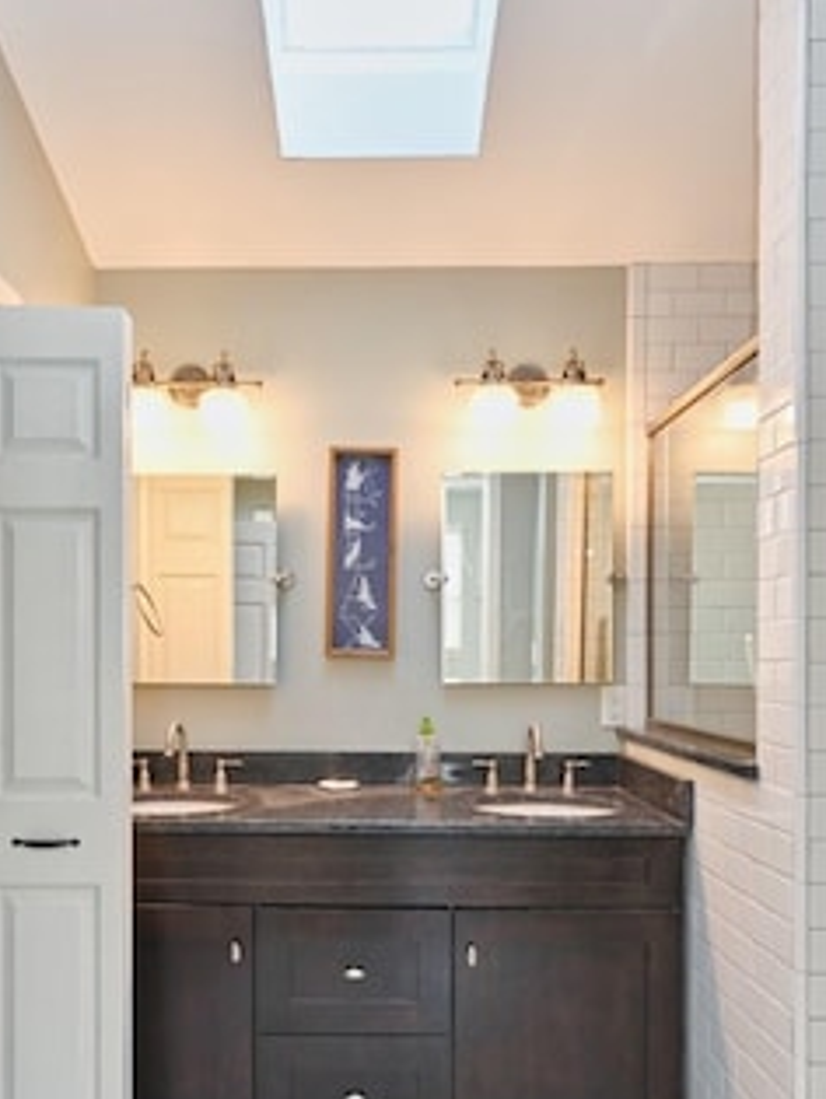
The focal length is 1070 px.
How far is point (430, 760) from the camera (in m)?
3.076
